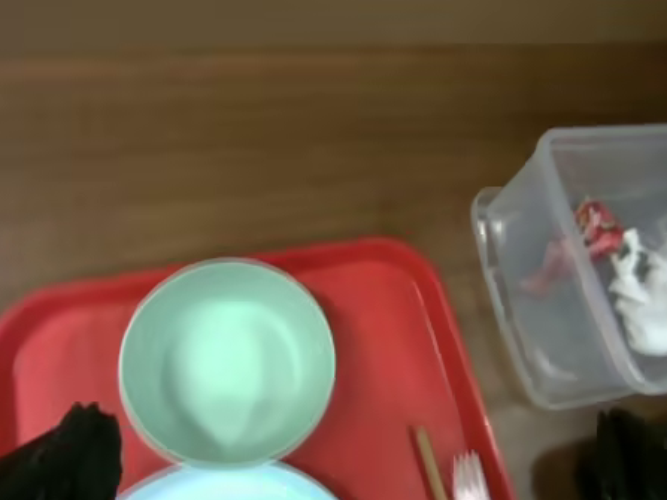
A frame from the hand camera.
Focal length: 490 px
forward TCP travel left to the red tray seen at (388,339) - 8.9 inches
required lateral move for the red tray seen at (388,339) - Right
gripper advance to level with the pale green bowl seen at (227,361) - 7.4 inches
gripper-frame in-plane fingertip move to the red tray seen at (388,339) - Right: 0.9 inches and down: 5.3 inches
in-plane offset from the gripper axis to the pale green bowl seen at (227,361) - Left: 3.4 inches and down: 4.9 inches
